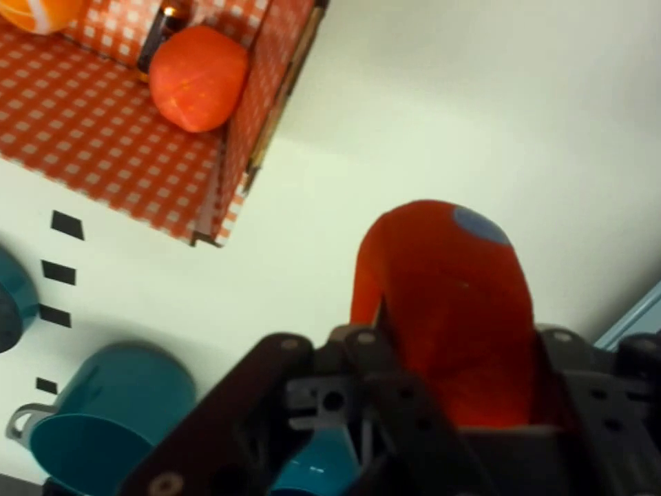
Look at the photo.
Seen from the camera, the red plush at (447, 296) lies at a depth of 14 centimetres.
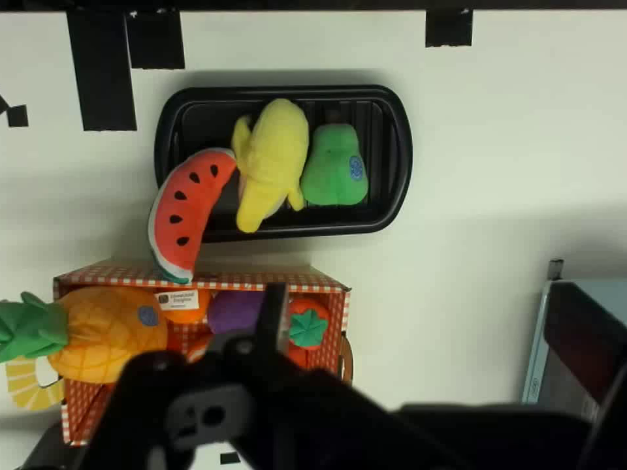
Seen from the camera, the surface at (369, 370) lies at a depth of 61 centimetres.
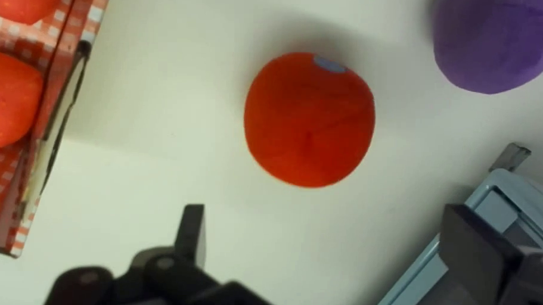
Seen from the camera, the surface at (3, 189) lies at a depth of 24 centimetres.
